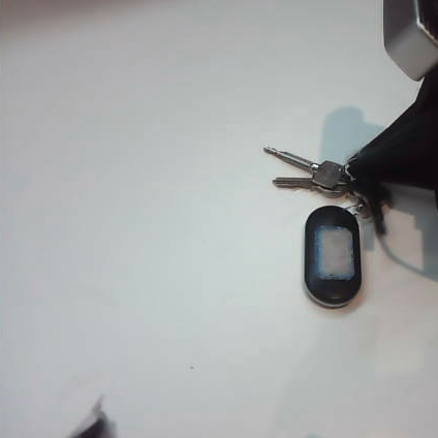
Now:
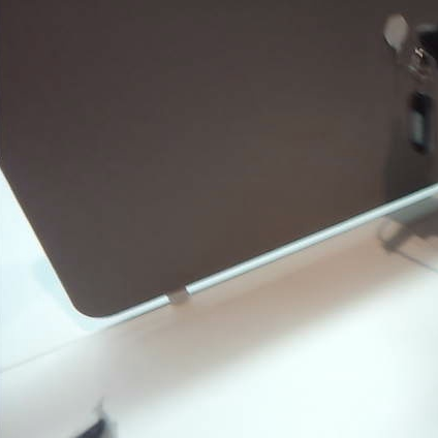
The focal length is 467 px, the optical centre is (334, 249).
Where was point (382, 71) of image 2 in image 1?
out of view
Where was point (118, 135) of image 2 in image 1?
out of view
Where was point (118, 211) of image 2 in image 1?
out of view
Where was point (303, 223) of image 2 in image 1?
out of view
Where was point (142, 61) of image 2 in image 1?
out of view
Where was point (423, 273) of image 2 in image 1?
out of view
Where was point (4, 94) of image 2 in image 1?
out of view
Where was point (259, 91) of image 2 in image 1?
out of view
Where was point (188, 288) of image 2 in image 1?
out of view
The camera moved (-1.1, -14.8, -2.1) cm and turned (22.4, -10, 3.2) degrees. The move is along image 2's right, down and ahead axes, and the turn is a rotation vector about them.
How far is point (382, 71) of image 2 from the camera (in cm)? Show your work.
Match in image 1: out of view, so can't triangulate
Depth ≈ 55.5 cm
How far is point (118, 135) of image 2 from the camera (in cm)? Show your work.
Match in image 1: out of view, so can't triangulate
Depth ≈ 43.3 cm
